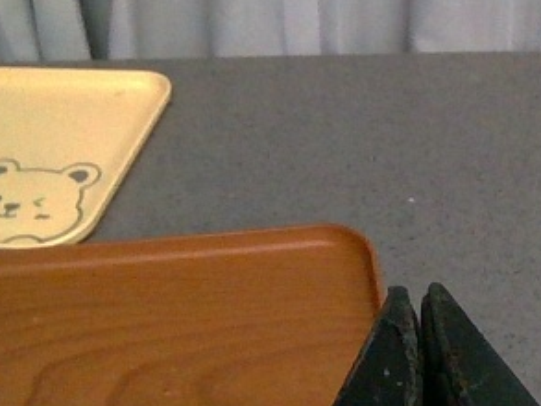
Distance of the spot at pixel (133, 255) from the lens?
A. 67.3 centimeters
B. 47.3 centimeters
C. 95.8 centimeters
Answer: B. 47.3 centimeters
how far is the spot at pixel (209, 351) from the spot at pixel (224, 266) in real life
A. 1.8 centimeters
B. 3.4 centimeters
C. 6.6 centimeters
Answer: C. 6.6 centimeters
Pick the farther one: the spot at pixel (39, 119) or the spot at pixel (209, 351).
A. the spot at pixel (209, 351)
B. the spot at pixel (39, 119)
Answer: B. the spot at pixel (39, 119)
